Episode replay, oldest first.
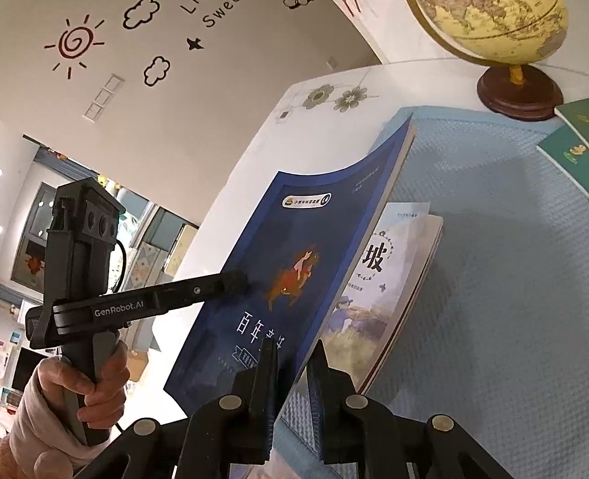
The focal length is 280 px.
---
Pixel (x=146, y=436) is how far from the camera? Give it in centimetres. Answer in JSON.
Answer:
{"result_cm": 5.5}
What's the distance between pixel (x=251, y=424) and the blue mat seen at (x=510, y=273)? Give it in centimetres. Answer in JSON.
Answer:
{"result_cm": 24.8}
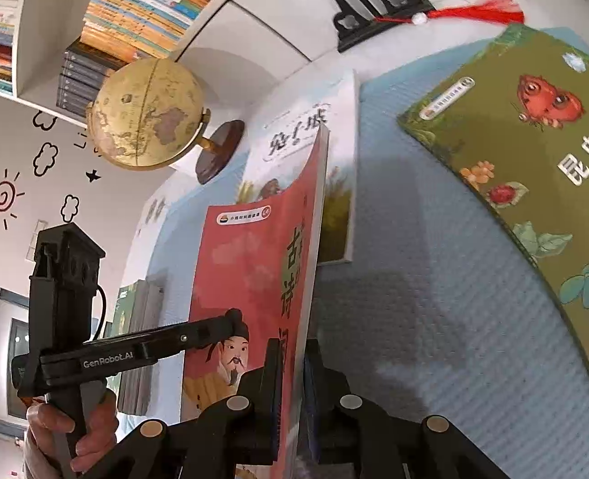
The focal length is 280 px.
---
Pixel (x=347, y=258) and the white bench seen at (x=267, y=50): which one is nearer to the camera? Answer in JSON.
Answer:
{"result": "pixel (x=347, y=258)"}
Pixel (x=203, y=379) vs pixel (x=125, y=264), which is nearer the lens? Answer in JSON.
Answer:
{"result": "pixel (x=203, y=379)"}
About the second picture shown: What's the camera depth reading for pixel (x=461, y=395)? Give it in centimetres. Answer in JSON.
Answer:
{"result_cm": 10.3}
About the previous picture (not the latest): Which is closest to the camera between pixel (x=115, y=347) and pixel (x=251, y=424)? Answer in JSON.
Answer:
{"result": "pixel (x=251, y=424)"}
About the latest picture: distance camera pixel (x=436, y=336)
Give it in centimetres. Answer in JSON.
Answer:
{"result_cm": 12.6}
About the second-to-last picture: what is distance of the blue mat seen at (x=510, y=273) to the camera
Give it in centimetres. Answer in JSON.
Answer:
{"result_cm": 19.7}
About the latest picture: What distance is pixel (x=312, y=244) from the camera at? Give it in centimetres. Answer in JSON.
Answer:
{"result_cm": 13.0}
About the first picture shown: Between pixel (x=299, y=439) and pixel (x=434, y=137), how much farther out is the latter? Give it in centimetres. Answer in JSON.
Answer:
{"result_cm": 6.9}
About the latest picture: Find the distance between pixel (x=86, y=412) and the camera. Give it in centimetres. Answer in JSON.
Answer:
{"result_cm": 13.4}
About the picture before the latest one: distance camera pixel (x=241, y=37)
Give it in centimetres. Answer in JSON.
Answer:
{"result_cm": 136.2}
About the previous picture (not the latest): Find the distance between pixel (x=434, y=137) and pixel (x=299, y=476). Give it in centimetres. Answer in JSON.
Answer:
{"result_cm": 44.9}
